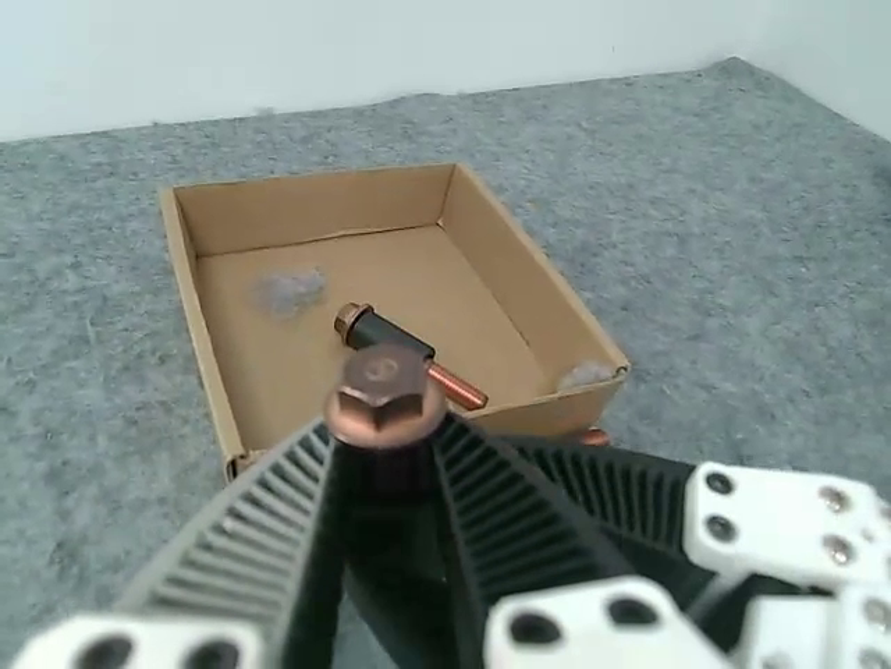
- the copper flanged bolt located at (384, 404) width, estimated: 0.017m
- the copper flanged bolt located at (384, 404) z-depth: 0.098m
